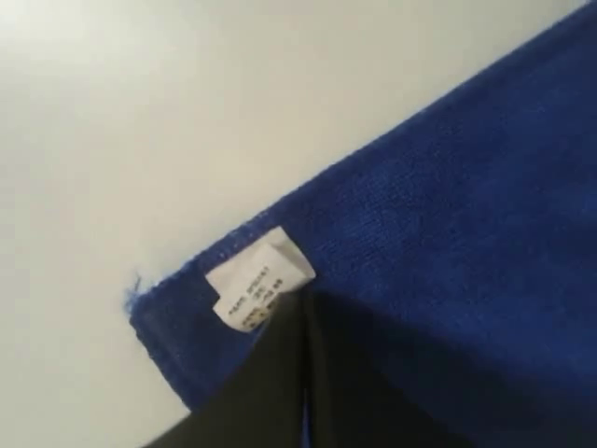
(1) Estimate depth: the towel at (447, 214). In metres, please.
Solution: 0.113
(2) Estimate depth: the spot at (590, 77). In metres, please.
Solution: 0.104
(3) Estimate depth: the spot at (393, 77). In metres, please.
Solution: 0.116
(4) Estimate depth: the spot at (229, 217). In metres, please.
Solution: 0.132
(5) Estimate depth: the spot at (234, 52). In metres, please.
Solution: 0.128
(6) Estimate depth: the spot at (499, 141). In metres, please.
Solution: 0.110
